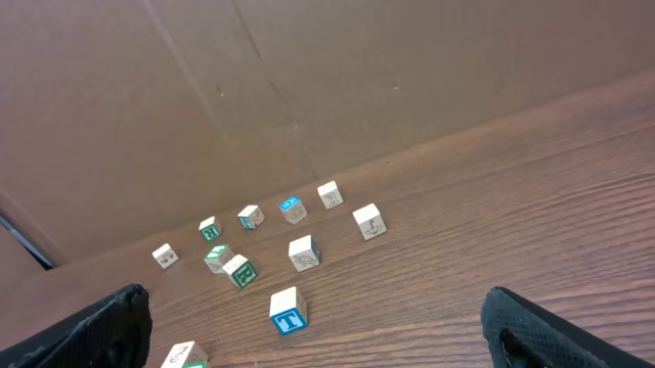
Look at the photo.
(1) Would the white-and-blue cube at (294, 213) remain out ahead of the end effector after it moves 69 centimetres forward?
Solution: no
(2) Which way must you shift to be aligned with the green-sided cube at (219, 256): left or right?
Solution: left
(3) Say whether the arm needs to shift left or right to align with the white-and-blue cube at (294, 213).
Solution: left
(4) Range to the pale cube at (303, 249) in centimeters? Roughly is fine.
Solution: 41 centimetres
